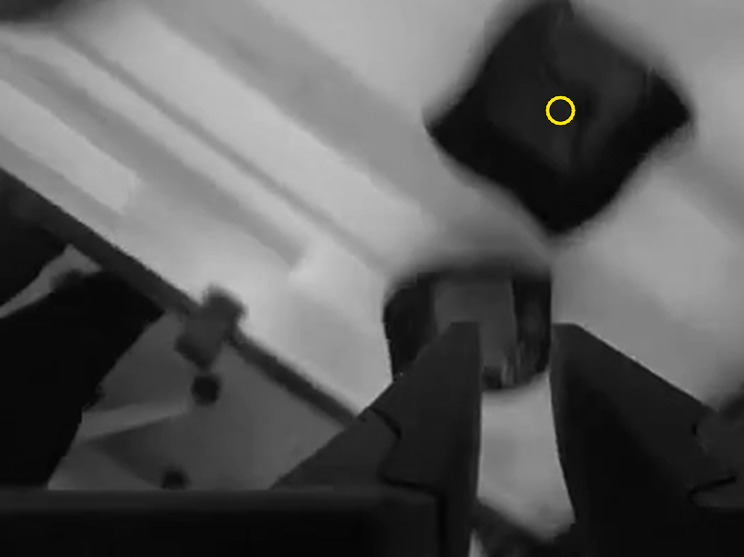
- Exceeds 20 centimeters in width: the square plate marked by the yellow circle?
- no
